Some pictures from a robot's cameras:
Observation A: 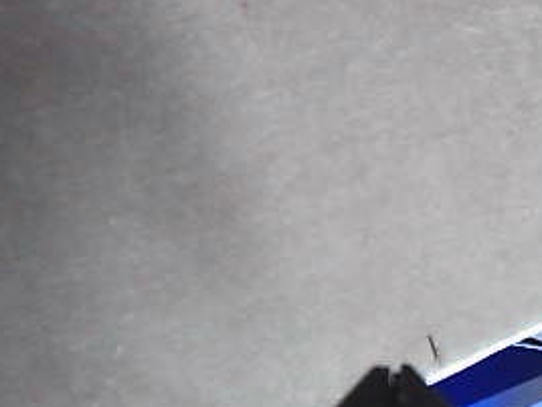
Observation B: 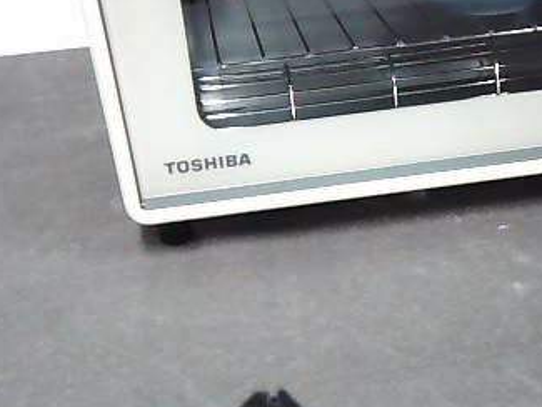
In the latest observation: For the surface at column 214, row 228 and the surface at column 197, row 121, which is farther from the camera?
surface at column 214, row 228

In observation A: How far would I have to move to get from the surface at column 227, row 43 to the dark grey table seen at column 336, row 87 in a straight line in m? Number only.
0.042

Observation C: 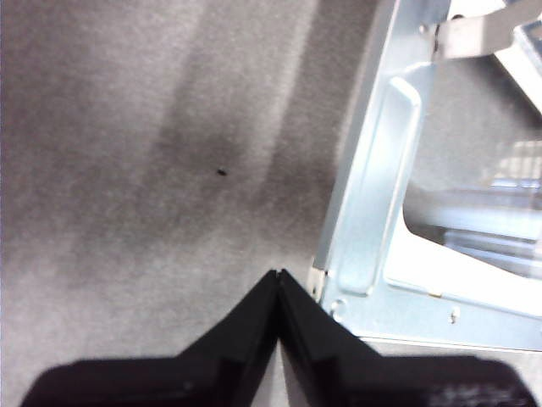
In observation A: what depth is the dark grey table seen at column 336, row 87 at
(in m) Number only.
0.333

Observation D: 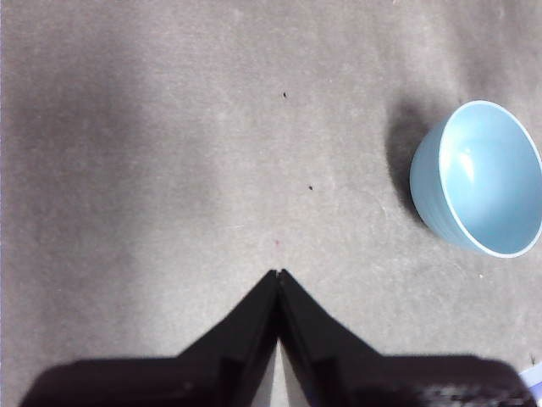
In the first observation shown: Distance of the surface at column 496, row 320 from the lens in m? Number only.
0.327

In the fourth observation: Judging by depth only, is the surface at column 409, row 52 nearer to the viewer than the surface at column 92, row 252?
No

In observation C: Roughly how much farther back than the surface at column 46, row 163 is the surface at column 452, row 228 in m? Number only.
0.130

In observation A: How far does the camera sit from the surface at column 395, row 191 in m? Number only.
0.330

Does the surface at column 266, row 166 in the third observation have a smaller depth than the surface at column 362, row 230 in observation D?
Yes

